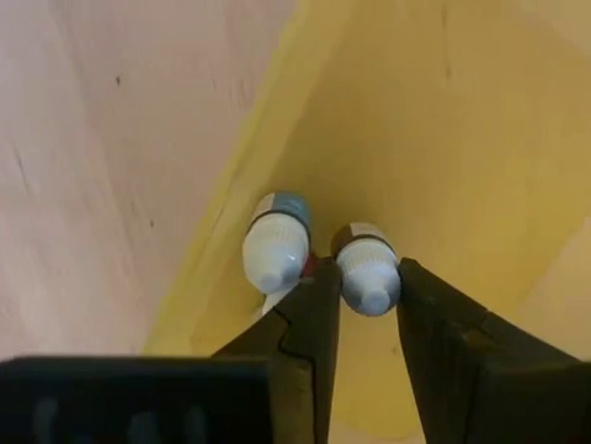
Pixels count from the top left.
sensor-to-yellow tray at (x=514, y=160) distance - 12.7 cm.
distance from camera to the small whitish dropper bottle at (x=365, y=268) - 9.8 cm.
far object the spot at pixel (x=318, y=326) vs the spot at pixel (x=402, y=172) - The spot at pixel (x=402, y=172).
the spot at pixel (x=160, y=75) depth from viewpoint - 12.3 cm.
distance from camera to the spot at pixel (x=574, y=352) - 15.1 cm.
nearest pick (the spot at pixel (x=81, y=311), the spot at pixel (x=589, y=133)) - The spot at pixel (x=589, y=133).
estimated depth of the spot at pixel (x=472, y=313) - 7.0 cm.
